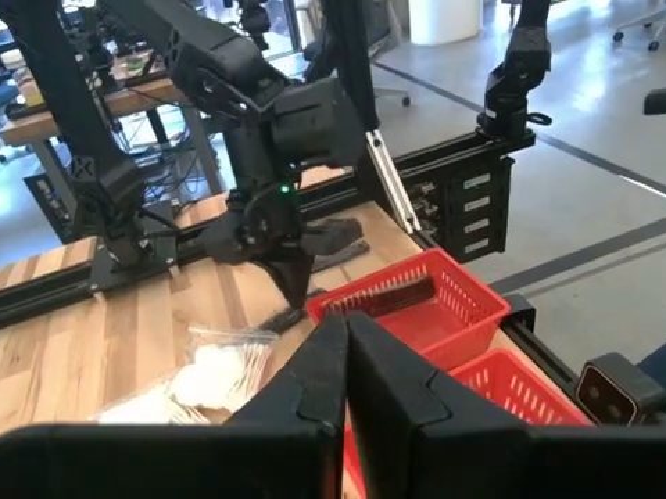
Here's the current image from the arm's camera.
Quick sanity check: the point at column 50, row 442 more than 60 millimeters out from the camera? Return a boolean.

False

Could you figure out which of the point at column 361, row 304 and the point at column 455, row 193 is farther away?

The point at column 455, row 193.

Estimate the real-world distance between the point at column 455, row 193 and the point at column 95, row 164.

518 millimeters.

